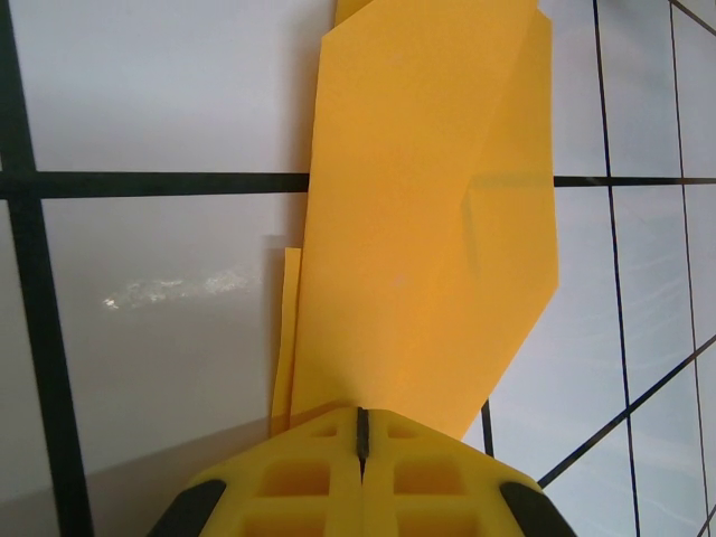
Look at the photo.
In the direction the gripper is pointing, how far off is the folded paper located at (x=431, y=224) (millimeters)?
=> 37
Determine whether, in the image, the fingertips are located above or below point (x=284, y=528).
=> above
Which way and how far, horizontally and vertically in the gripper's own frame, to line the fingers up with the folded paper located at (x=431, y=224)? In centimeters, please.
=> right: 1.7; up: 3.3
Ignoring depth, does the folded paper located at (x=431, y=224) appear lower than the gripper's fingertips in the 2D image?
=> no
